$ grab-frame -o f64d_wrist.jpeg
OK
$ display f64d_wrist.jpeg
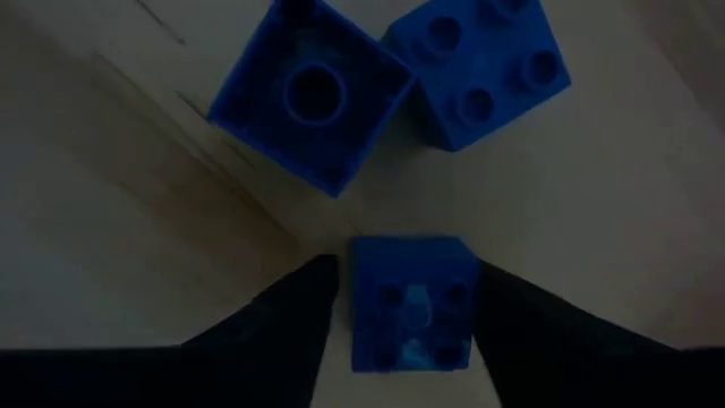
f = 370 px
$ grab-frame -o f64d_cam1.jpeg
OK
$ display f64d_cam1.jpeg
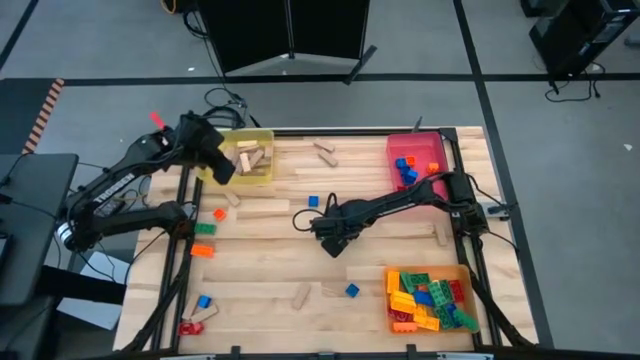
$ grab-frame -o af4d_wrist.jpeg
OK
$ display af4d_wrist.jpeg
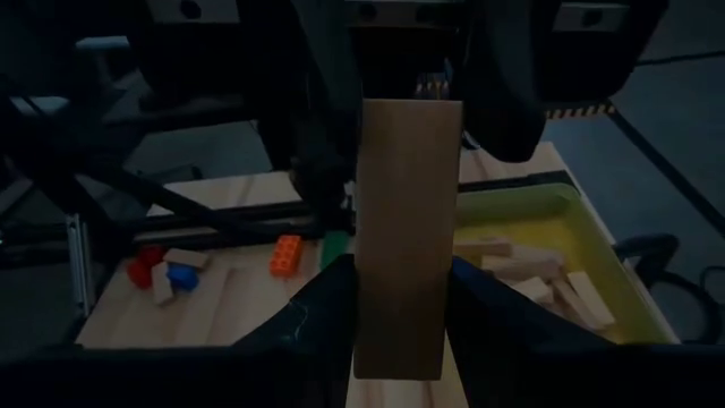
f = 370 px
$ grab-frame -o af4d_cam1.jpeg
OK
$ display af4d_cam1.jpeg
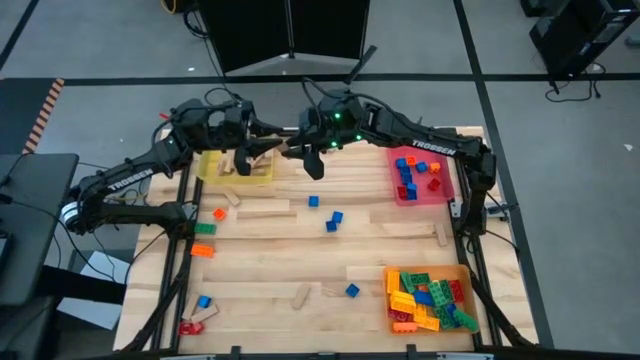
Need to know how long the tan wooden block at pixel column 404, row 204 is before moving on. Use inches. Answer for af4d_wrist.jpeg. roughly 2.9 in
